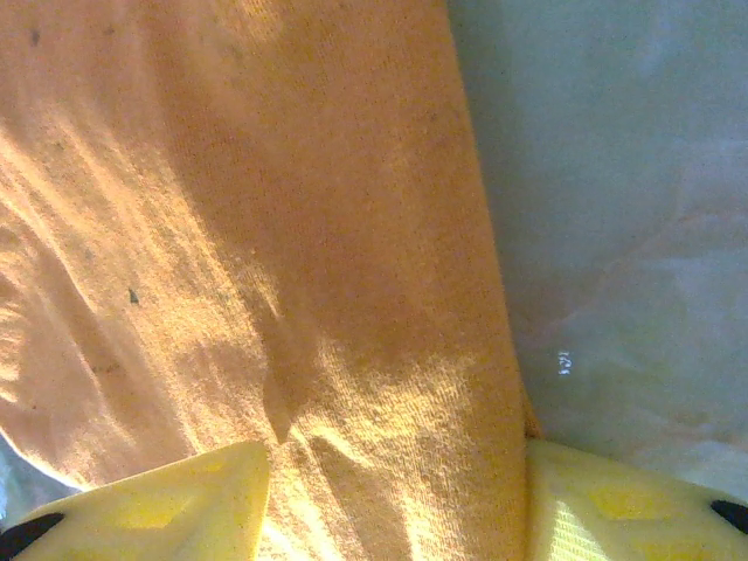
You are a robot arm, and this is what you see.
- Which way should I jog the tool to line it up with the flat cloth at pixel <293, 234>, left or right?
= left
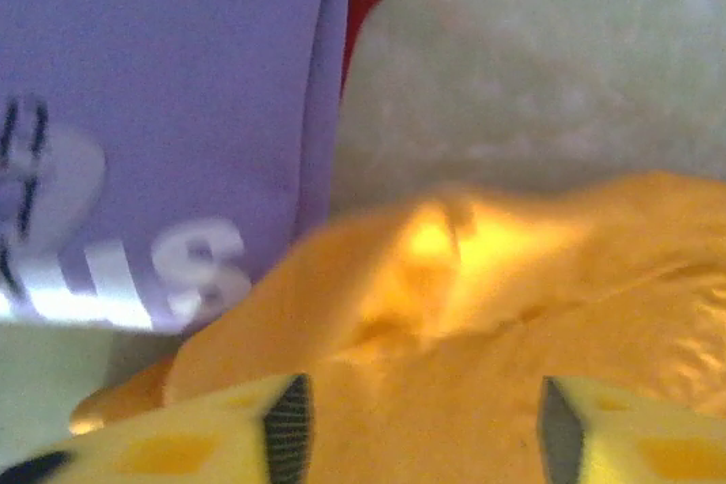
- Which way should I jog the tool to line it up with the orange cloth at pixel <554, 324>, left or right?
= right
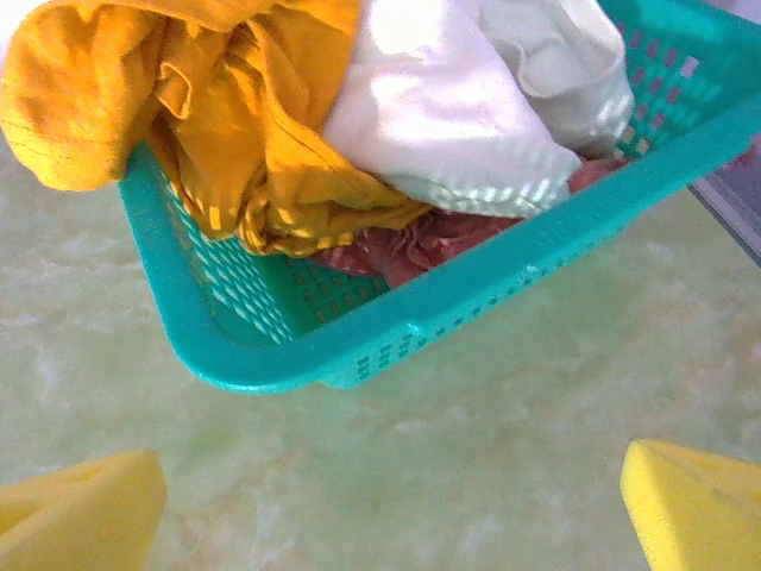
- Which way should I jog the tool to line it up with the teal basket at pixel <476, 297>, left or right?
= right
